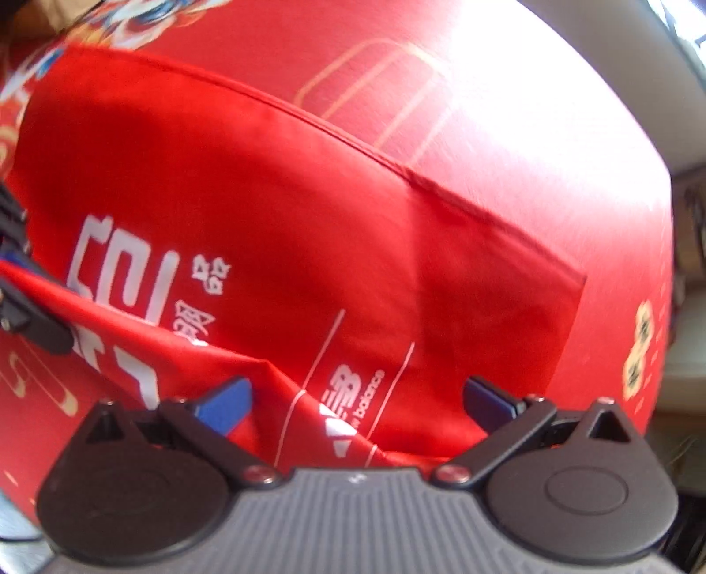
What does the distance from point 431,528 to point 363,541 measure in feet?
0.035

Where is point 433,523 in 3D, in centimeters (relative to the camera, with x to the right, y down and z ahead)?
(1.3, 3.5, 4.2)

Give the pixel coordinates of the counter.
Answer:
[507, 115]

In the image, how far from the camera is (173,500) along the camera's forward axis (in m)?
0.043

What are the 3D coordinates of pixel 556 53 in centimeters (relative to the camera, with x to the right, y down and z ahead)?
(12.5, -15.3, 12.9)

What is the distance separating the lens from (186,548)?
0.112ft

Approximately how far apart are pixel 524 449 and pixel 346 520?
0.047 meters

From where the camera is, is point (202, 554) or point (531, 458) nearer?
point (202, 554)

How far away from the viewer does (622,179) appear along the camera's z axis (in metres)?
0.141

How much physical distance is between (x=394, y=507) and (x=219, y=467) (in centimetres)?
3.5

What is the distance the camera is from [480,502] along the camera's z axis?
0.047 metres

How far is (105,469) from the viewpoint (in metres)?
0.046

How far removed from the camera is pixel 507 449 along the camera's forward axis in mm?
61

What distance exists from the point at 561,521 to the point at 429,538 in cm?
2.3

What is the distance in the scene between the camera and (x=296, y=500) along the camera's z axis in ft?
0.157

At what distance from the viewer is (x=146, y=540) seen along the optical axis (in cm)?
3.2
